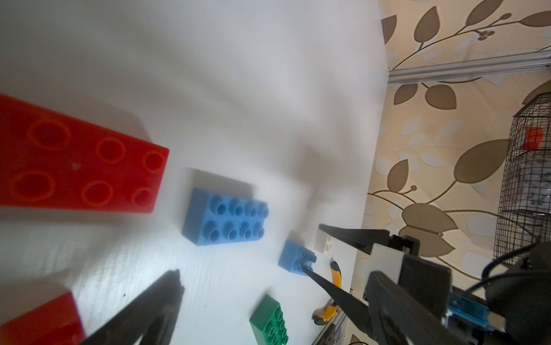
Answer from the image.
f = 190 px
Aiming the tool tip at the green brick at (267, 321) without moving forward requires one centimetre to the left and thirteen centimetres down.
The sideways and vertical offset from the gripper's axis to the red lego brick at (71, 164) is seven centimetres to the left and six centimetres up.
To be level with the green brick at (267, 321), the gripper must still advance five centimetres.
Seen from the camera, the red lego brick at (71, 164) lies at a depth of seven centimetres.
